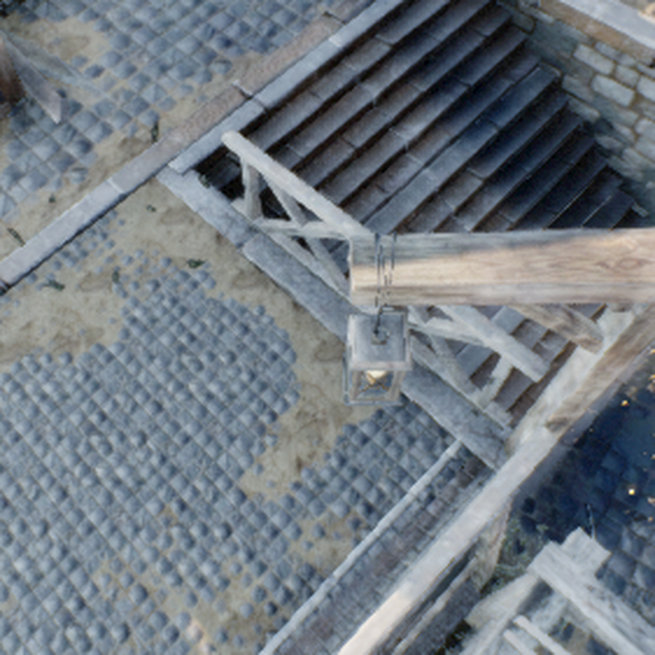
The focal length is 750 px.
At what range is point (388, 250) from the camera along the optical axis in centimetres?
334

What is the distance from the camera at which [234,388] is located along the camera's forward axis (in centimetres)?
622

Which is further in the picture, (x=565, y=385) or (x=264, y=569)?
(x=264, y=569)

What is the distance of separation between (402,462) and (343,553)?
83 cm

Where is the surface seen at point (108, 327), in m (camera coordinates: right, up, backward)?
(-1.96, 0.01, -6.41)

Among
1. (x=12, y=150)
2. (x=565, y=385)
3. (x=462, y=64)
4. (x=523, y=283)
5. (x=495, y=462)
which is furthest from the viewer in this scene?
(x=462, y=64)

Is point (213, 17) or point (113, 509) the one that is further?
point (213, 17)

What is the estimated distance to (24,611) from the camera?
5.41 meters

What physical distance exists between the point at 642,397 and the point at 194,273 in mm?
6071

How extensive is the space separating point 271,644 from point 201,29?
623 cm

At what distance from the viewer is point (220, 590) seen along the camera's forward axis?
555 cm

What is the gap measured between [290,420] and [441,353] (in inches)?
51.6

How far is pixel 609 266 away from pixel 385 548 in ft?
10.3

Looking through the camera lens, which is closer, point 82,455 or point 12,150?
point 82,455

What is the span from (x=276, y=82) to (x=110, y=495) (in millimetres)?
4477

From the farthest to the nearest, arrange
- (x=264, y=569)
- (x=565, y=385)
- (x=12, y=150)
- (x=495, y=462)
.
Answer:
(x=12, y=150)
(x=495, y=462)
(x=264, y=569)
(x=565, y=385)

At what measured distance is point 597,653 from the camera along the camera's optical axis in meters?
8.65

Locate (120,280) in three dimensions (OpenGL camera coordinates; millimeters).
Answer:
(-1919, 436, -6613)

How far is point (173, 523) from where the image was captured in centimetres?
574

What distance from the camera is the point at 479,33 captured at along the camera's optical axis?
346 inches

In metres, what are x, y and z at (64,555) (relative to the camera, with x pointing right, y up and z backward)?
(-2.02, -1.72, -5.59)

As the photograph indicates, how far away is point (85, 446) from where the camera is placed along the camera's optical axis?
5.95 meters

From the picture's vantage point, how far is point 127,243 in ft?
22.3
